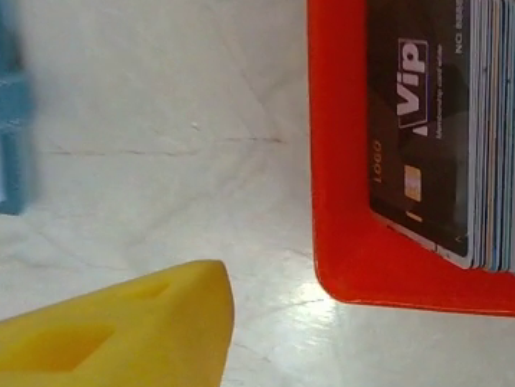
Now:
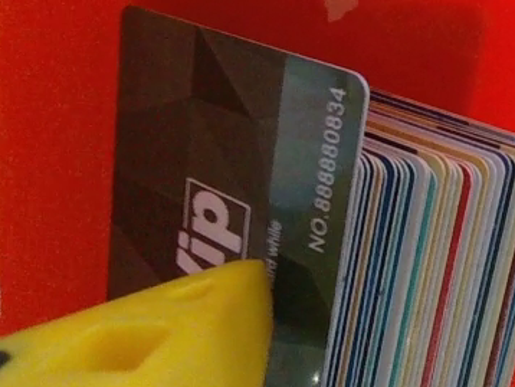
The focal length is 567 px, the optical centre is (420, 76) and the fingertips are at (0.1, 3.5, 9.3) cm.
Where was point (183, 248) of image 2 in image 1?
[399, 82]
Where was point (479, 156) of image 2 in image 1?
out of view
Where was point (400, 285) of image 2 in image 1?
out of view
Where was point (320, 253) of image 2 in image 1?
[460, 54]
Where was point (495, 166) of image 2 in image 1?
out of view
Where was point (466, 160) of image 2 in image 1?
out of view
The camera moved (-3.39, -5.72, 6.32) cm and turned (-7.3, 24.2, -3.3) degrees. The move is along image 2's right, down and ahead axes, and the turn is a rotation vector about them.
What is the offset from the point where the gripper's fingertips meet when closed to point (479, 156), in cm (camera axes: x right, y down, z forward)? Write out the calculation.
Same point in image 1: out of view, so can't triangulate
Estimated depth: about 9.4 cm
Right of the camera = (x - centre x) * depth / focal length = (479 - 420) * 9.4 / 567 = 1.0 cm
Down from the camera = (y - centre y) * depth / focal length = (156 - 76) * 9.4 / 567 = 1.3 cm
Offset = (right, down, depth) - fingertips = (1.0, 1.3, 9.4) - (0.1, 3.5, 9.3) = (0.9, -2.2, 0.1) cm
Is that point where the fingertips would close? no
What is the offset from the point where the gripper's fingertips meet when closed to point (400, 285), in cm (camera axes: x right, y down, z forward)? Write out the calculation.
Same point in image 1: out of view, so can't triangulate
Estimated depth: about 9.2 cm
Right of the camera = (x - centre x) * depth / focal length = (400 - 420) * 9.2 / 567 = -0.3 cm
Down from the camera = (y - centre y) * depth / focal length = (285 - 76) * 9.2 / 567 = 3.4 cm
Offset = (right, down, depth) - fingertips = (-0.3, 3.4, 9.2) - (0.1, 3.5, 9.3) = (-0.4, -0.1, -0.1) cm
Is that point where the fingertips would close? yes
